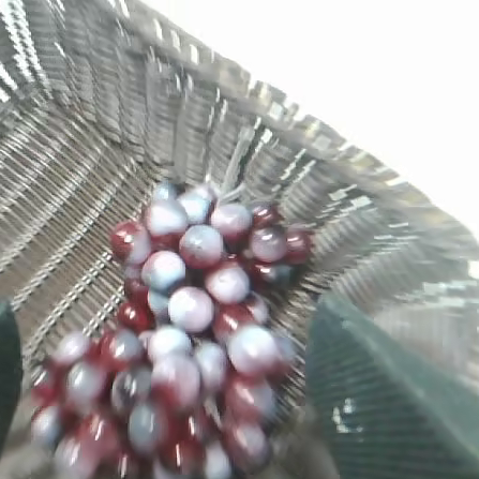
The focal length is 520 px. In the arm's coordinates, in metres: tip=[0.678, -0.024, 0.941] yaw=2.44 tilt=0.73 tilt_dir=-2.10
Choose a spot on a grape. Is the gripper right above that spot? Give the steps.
Grape: at (179, 338)
Going straight down, the gripper lands at: (196, 361)
Offset right in the picture ≈ -0.007 m
Offset up in the picture ≈ 0.010 m
Picture right, in the arm's axes = (cos(yaw), sin(yaw)) = (cos(2.44), sin(2.44)) = (-0.764, 0.645)
Picture up, in the arm's axes = (-sin(yaw), cos(yaw)) = (-0.645, -0.764)
Move = offset right * picture right + offset up * picture up = -0.007 * (-0.764, 0.645) + 0.010 * (-0.645, -0.764) = (-0.001, -0.012) m
New position = tip + move = (0.678, -0.024) + (-0.001, -0.012) = (0.677, -0.036) m
Distance to move = sqrt((-0.001)^2 + (-0.012)^2) = 0.012 m
Lined up (within 0.02 m)? 0.012 < 0.02, so yes
